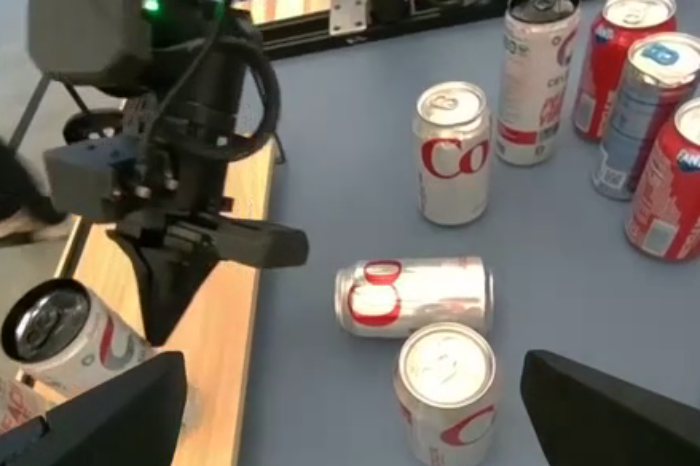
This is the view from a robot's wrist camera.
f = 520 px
If the silver can at pixel [452, 110] were slid straight toward the red can at pixel [622, 16], would it move right or left across the image?
[A] left
[B] right
=> B
If the red can at pixel [622, 16] slid sideways at a constant speed, which way, right or left, would get it out of the photo later?
[A] left
[B] right
=> A
If a banner gradually covered the image from the bottom up, which of the silver can at pixel [452, 110] or the red can at pixel [622, 16] would be hidden first?
[A] the silver can
[B] the red can
=> A
